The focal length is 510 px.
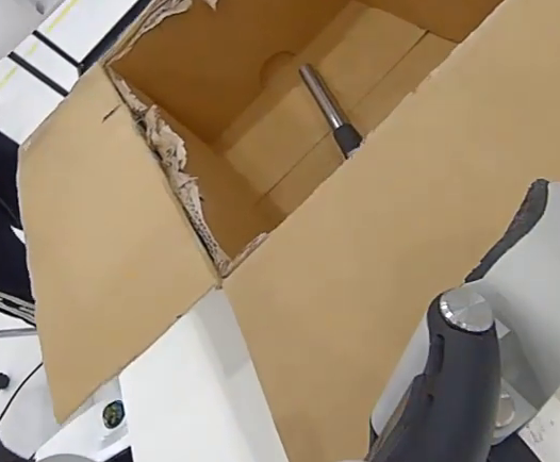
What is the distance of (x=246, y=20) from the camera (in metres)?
0.513

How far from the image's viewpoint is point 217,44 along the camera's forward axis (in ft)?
1.691

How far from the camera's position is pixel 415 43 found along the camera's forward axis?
1.600 feet

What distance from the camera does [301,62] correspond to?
561 millimetres
